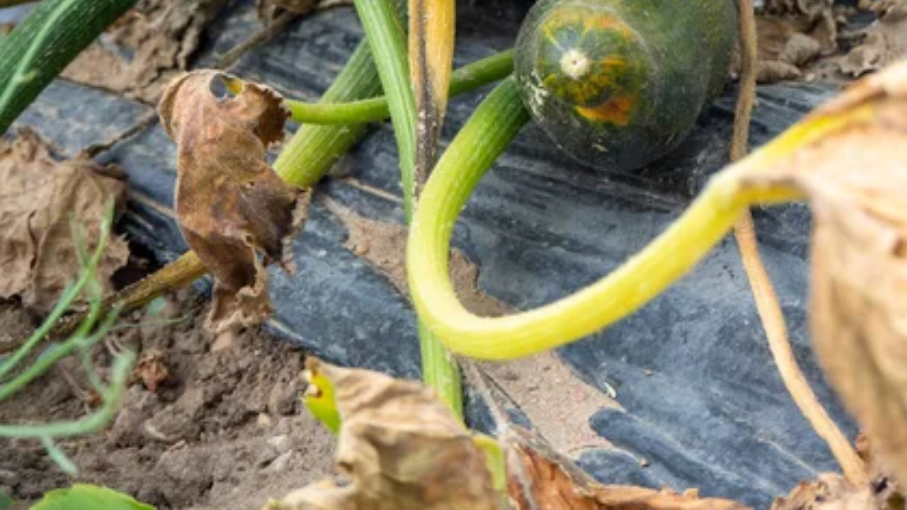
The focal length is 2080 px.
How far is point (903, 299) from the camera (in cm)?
56.1
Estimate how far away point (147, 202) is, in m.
0.996
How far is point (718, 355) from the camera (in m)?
0.824
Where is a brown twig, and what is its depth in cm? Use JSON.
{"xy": [743, 223], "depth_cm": 83.1}
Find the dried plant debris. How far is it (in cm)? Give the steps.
Pixel: (232, 186)
Opposite edges: (212, 72), (251, 323)
Apparent size = √((251 − 212)² + (323 − 72)²) = 254 px
Real size ≈ 9.8 cm
Depth = focal length × real size ÷ apparent size = 2080 × 9.8 ÷ 254 = 80.3 cm
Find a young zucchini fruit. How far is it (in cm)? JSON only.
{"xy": [627, 50], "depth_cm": 83.6}
